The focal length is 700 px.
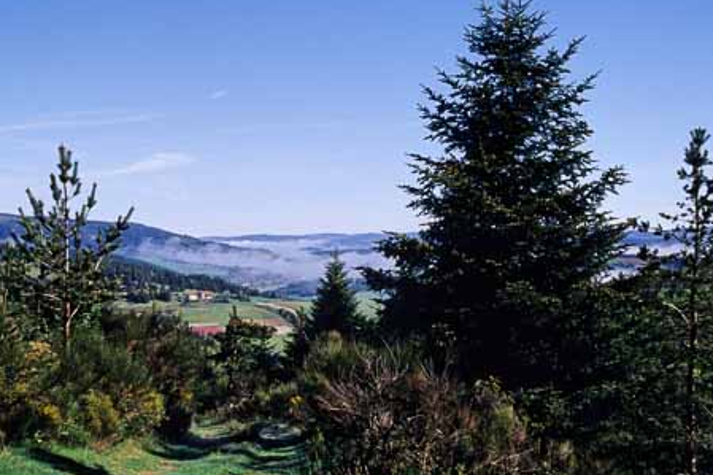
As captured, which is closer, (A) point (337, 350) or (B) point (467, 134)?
(A) point (337, 350)

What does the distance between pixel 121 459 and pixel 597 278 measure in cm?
1338

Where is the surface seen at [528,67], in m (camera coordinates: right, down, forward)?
(5.01, -4.97, 20.98)

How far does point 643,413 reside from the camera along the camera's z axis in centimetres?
1691

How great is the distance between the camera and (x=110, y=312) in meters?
26.1

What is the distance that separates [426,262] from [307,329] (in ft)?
82.1

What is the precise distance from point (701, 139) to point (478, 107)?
6416 mm

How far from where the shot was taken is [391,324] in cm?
2121

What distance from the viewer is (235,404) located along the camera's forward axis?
3637 cm

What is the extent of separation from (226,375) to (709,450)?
35451 millimetres

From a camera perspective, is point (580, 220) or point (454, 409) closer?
point (454, 409)

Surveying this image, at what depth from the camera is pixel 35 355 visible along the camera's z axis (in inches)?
647

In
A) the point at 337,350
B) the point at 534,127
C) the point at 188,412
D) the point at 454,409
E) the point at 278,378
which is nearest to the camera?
the point at 454,409

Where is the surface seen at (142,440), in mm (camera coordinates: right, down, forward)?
(-6413, 6083, 20689)

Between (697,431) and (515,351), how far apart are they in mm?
4663

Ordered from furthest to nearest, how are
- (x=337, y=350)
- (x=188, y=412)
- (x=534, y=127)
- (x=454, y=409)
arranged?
1. (x=188, y=412)
2. (x=534, y=127)
3. (x=337, y=350)
4. (x=454, y=409)

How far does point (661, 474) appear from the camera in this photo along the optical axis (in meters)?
11.8

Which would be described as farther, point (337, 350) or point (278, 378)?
point (278, 378)

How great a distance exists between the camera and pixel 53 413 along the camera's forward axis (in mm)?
15912

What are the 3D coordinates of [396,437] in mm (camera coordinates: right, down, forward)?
(609, 3087, 10842)

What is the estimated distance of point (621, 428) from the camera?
17.4 metres

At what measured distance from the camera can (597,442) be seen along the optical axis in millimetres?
16564

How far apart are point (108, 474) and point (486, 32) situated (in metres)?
16.1
